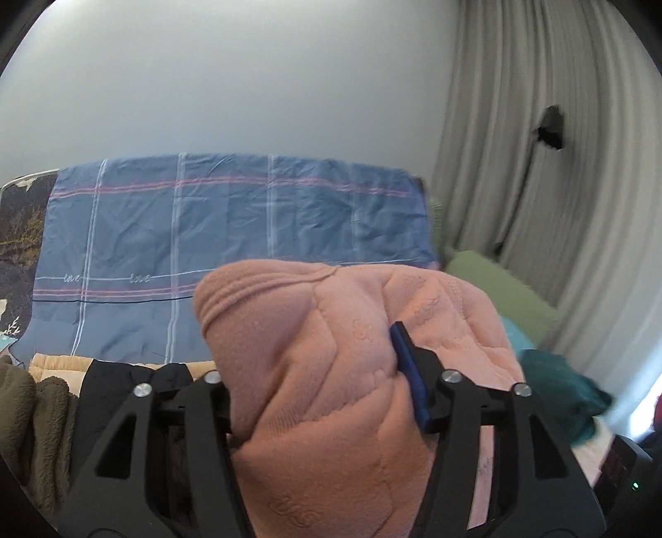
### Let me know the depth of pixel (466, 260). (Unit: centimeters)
103.8 cm

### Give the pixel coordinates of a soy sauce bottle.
I'd need a view that shows the soy sauce bottle, and this one doesn't.

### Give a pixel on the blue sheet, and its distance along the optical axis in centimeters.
(207, 232), 69.5 cm

